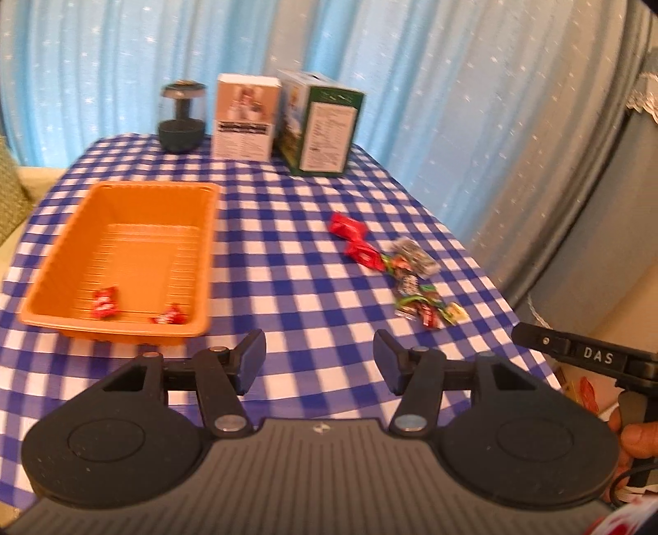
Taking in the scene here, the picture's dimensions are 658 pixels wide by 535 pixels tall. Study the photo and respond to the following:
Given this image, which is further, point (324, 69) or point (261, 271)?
point (324, 69)

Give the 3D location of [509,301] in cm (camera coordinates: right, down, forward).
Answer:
(92.5, 20.1, 129.4)

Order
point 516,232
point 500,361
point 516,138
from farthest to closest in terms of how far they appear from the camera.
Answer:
point 516,232, point 516,138, point 500,361

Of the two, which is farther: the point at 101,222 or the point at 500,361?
the point at 101,222

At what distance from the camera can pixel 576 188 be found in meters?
0.906

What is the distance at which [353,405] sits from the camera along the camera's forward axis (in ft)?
0.947

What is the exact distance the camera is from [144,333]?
0.233 meters

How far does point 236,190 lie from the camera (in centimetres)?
54.7

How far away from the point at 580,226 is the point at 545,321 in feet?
1.430

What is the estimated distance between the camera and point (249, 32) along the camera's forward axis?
73.2 centimetres

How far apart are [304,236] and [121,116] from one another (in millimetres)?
883

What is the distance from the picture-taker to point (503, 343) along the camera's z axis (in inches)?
15.43

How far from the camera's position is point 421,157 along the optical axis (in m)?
0.973

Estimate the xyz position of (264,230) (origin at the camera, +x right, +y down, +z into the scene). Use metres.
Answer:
(-0.089, -0.047, 0.479)

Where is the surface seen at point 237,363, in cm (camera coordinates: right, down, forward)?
(-2.7, 3.3, 9.3)

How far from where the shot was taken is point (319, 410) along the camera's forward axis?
10.98 inches

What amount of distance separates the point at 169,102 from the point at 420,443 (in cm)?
75.0

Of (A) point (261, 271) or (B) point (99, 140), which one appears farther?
(B) point (99, 140)

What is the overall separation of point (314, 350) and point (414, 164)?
85.6cm

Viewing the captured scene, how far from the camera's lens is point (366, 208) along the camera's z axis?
23.36 inches

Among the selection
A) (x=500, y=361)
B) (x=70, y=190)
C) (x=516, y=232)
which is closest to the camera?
(x=500, y=361)

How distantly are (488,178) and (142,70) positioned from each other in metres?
1.294

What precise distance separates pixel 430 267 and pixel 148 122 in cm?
97.8
